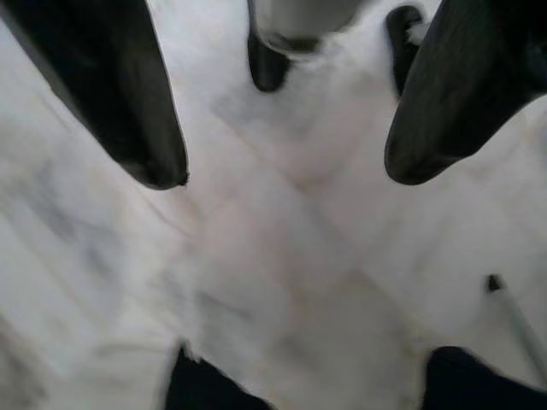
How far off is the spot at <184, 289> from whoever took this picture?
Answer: Looks like 24.9 in.
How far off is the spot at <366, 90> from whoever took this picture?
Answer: Looks like 23.6 in.
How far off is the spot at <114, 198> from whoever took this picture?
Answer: Looks like 23.4 in.
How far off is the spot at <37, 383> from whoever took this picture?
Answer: Looks like 29.8 in.
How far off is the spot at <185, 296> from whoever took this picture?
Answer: Looks like 25.1 in.
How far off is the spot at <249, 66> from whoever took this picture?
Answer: Looks like 22.5 in.
